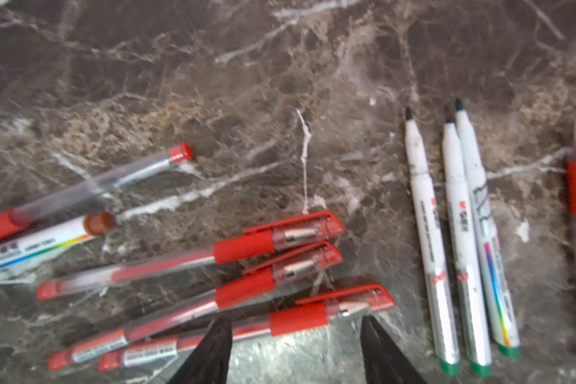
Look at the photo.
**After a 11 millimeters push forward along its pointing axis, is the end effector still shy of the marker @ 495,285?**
Yes.

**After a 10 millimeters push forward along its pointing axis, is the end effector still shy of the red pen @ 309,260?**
Yes.

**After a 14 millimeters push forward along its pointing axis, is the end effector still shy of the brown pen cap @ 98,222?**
Yes.

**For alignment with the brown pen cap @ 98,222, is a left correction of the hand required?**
Yes.

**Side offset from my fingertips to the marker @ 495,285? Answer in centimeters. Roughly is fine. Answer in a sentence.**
The arm's lateral step to align the jaws with the marker @ 495,285 is 11 centimeters to the right.

